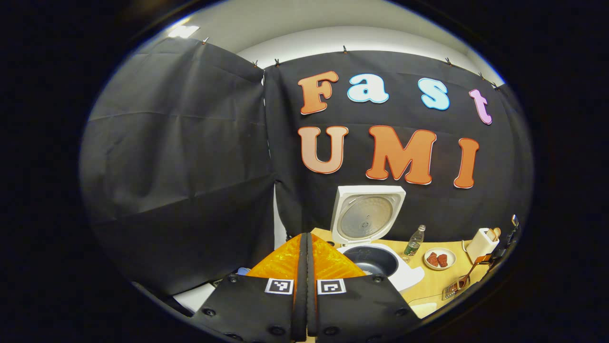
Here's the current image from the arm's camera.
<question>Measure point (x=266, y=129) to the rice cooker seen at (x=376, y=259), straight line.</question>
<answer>107.7 centimetres</answer>
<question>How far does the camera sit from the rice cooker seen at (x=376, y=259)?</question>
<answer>42.9 centimetres</answer>
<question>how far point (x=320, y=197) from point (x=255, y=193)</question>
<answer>41.5 centimetres</answer>
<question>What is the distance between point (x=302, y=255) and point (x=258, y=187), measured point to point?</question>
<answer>89.8 centimetres</answer>
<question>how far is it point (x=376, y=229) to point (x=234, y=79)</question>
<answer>117.4 centimetres</answer>
